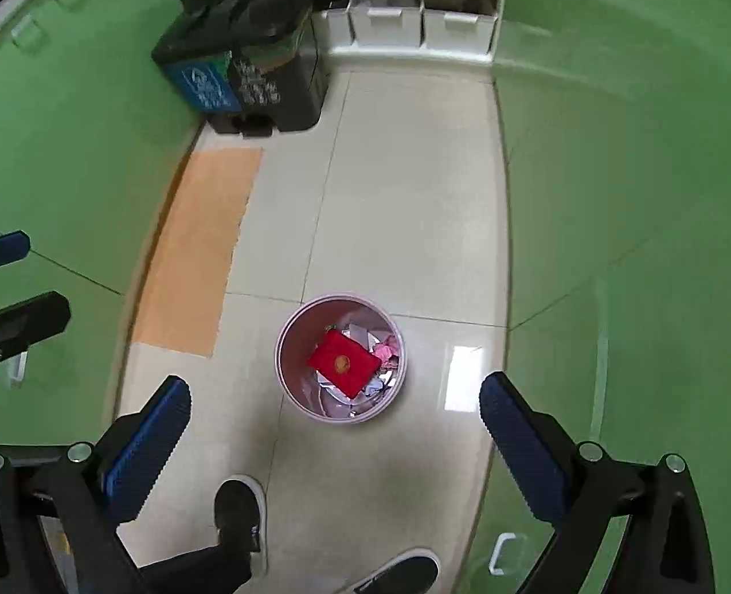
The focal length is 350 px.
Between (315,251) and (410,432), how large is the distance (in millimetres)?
457

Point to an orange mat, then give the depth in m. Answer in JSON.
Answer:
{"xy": [201, 247], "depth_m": 0.855}

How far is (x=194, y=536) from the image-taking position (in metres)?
0.66

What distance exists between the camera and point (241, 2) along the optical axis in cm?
63.1

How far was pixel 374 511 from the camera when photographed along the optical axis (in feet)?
2.13

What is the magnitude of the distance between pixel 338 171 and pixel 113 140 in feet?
1.90

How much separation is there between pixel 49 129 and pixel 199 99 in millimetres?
465

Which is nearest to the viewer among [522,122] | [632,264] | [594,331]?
[632,264]

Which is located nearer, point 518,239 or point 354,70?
point 518,239

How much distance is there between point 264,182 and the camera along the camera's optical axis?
0.89 m

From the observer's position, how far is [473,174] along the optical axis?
0.83 meters

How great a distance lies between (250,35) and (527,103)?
0.60 meters

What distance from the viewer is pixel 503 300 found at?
29.25 inches

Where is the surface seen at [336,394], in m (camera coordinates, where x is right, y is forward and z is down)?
(-0.056, 0.698, 0.197)

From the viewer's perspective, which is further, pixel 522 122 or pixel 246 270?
pixel 246 270

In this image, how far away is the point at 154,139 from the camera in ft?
2.49

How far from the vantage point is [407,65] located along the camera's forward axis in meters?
0.92

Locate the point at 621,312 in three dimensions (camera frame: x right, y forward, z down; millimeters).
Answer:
(247, 274, 17)

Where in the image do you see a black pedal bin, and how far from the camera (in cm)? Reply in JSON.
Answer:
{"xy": [247, 64], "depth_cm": 65.7}
